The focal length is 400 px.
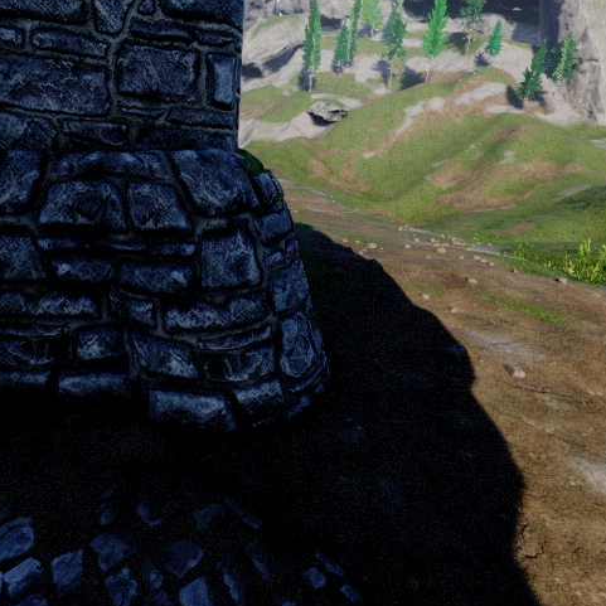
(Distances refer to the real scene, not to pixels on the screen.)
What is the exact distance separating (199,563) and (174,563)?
7.2 inches

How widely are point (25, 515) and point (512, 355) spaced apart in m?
6.46

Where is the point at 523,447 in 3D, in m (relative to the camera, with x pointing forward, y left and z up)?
(4.64, -2.36, -1.54)

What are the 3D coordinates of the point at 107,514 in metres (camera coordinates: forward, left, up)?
(3.34, 1.60, -1.70)

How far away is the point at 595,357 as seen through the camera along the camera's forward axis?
6.92 meters

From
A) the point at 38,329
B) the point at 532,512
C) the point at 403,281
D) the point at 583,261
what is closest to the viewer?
the point at 532,512

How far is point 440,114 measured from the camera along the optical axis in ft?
229

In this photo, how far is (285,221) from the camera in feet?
15.1

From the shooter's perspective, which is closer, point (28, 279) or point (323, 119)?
point (28, 279)

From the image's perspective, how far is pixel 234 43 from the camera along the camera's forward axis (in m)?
4.22

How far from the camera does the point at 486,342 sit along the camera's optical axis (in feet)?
22.6

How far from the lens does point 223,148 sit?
4447 millimetres

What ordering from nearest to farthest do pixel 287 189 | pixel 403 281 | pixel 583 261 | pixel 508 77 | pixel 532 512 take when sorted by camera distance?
pixel 532 512 → pixel 403 281 → pixel 583 261 → pixel 287 189 → pixel 508 77

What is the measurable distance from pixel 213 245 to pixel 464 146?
226 feet

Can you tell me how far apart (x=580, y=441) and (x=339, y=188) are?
56484mm

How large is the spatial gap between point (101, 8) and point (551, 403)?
274 inches

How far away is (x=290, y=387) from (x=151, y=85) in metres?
3.63

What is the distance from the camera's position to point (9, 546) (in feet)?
9.89

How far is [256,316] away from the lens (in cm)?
425

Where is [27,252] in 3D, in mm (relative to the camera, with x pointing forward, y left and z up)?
(4010, 2877, 534)

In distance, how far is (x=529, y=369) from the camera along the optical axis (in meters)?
6.25

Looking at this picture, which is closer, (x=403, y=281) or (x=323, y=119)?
(x=403, y=281)

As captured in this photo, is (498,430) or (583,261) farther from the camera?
(583,261)
